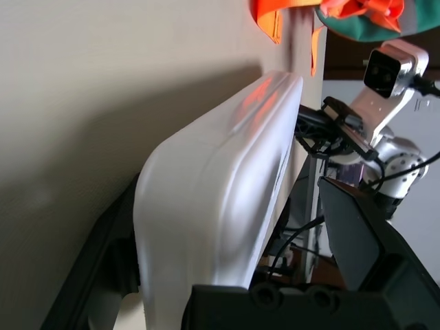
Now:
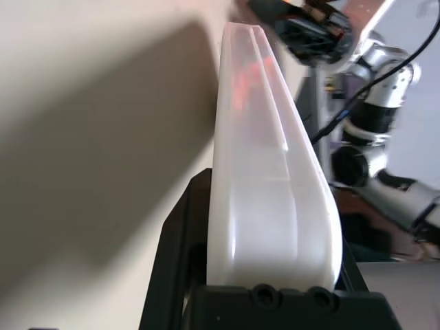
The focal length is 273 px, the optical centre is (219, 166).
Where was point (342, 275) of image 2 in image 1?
on the gripper
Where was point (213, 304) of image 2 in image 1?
on the gripper
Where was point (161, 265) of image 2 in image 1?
on the gripper
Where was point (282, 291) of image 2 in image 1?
on the gripper
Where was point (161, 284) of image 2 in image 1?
on the gripper
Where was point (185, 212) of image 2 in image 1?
on the gripper
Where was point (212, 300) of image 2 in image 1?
on the gripper
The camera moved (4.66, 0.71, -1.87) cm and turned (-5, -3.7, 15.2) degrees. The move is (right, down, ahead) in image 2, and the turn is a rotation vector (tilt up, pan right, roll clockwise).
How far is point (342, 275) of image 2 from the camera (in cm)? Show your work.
Match in image 1: it moves with the camera, so can't triangulate
Depth by eye ≈ 7.4 cm
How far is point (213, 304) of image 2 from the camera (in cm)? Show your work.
Match in image 1: it moves with the camera, so can't triangulate
Depth by eye ≈ 5.7 cm
